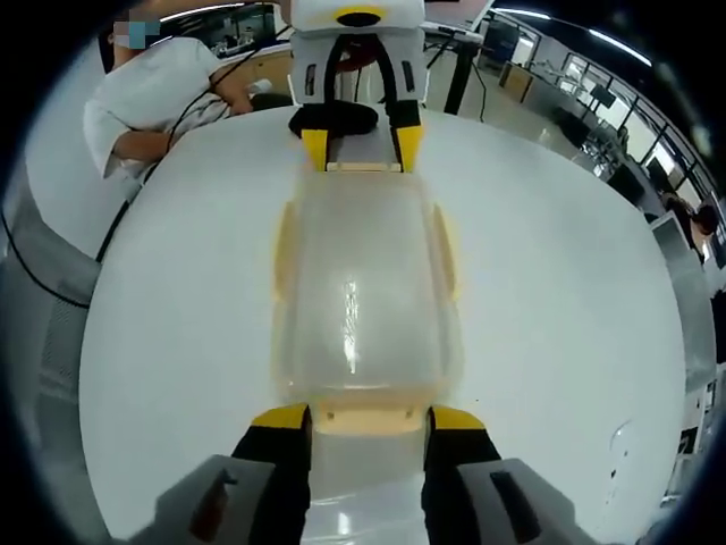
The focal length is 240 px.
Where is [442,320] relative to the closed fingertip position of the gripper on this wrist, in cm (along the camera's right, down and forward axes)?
(3.8, -3.6, 1.7)

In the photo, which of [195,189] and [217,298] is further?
[195,189]

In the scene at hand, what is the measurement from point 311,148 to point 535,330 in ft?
0.735

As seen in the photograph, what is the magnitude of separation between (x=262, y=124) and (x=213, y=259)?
0.221 metres

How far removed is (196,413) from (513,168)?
397mm

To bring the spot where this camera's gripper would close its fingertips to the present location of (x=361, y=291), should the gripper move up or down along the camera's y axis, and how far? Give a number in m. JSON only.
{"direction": "up", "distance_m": 0.055}

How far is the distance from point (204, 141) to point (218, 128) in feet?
0.114

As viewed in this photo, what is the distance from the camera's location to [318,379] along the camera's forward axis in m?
0.126

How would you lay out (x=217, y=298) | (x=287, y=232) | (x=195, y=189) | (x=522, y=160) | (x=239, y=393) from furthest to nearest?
(x=522, y=160) > (x=195, y=189) > (x=287, y=232) > (x=217, y=298) > (x=239, y=393)

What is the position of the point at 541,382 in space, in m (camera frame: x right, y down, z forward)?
(0.130, 0.067, 0.130)

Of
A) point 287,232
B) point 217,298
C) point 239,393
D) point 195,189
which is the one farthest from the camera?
point 195,189

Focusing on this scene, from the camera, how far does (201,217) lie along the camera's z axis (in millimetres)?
175

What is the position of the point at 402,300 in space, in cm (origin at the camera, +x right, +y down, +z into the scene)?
(2.3, 0.6, 14.4)

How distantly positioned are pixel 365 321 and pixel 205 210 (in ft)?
0.591

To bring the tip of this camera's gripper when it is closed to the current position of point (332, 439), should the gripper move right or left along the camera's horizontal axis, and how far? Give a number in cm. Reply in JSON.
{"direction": "left", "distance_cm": 2.9}

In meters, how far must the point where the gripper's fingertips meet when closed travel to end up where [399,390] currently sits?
0.009

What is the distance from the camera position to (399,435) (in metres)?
0.117

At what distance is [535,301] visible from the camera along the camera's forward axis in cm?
15.6

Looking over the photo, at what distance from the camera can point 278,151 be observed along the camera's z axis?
21.4 centimetres

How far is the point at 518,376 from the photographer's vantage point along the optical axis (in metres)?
0.133

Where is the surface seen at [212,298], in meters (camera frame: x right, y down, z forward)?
(-0.108, 0.005, 0.145)

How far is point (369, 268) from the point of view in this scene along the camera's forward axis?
0.151 m

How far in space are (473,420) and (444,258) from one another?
0.108 m

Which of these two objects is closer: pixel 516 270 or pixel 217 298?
pixel 217 298

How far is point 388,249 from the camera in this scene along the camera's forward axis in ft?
0.514

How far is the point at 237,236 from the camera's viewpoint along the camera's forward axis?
0.167m
